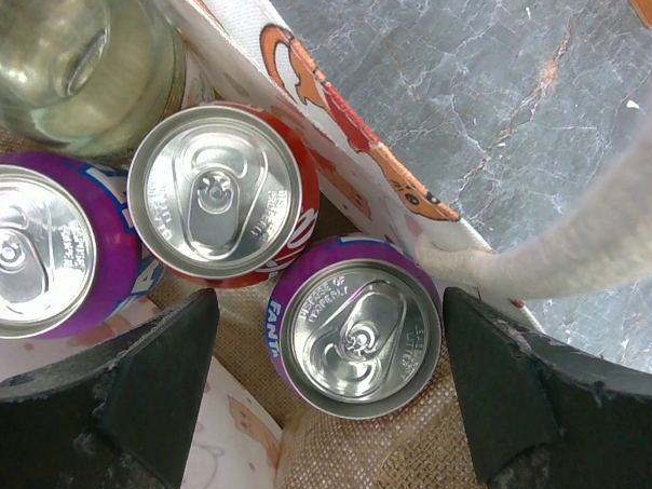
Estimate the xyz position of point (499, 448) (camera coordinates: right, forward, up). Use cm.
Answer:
(4.1, 9.7, -4.8)

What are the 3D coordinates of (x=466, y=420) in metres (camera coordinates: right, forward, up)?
(0.041, 0.121, -0.051)

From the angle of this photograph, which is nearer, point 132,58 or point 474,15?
point 132,58

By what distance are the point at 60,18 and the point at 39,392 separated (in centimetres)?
9.6

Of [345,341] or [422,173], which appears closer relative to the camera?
[345,341]

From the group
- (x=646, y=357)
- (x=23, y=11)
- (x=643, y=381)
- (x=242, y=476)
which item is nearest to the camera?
(x=643, y=381)

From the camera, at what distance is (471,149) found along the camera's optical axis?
0.815 feet

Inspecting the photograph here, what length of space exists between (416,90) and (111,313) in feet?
0.644

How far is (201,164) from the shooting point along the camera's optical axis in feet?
0.431

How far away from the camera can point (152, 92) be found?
5.44 inches

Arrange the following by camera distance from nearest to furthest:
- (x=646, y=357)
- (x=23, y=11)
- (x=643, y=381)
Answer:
(x=643, y=381) → (x=23, y=11) → (x=646, y=357)

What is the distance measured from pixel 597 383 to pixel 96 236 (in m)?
0.136

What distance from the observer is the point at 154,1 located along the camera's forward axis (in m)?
0.132

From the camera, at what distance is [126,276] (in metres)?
0.146

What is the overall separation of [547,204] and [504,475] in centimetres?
20.1

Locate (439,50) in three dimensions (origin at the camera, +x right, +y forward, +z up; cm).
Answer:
(6.7, 24.3, 11.4)

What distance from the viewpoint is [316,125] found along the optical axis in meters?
0.121

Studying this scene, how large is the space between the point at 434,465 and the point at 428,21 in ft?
0.752

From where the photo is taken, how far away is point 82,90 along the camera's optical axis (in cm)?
12.2

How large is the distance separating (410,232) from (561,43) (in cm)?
20.0

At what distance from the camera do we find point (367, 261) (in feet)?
0.452

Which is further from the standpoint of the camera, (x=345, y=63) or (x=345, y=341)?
(x=345, y=63)

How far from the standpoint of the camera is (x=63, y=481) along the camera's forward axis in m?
0.068
